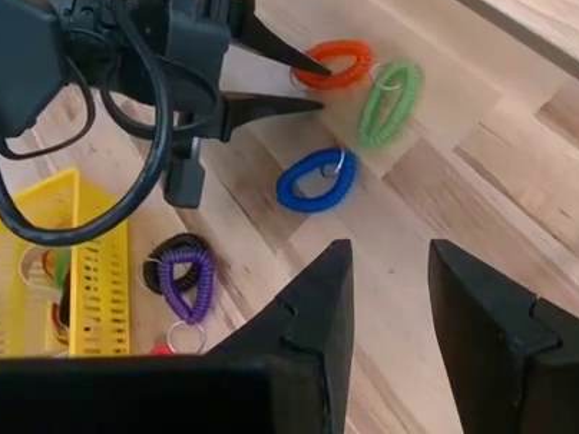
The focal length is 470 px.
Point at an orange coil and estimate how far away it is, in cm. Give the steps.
Position in the image: (338, 62)
Endpoints: (329, 40), (338, 90)
Apparent size = √((338 - 329)² + (90 - 40)²) = 51 px
Real size ≈ 3.9 cm
Distance = focal length · real size / apparent size = 470 · 3.9 / 51 = 35.9 cm
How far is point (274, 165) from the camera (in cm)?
34.3
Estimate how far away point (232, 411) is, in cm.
3.6
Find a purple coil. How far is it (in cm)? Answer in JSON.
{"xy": [181, 282], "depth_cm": 33.5}
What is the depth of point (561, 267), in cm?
24.8
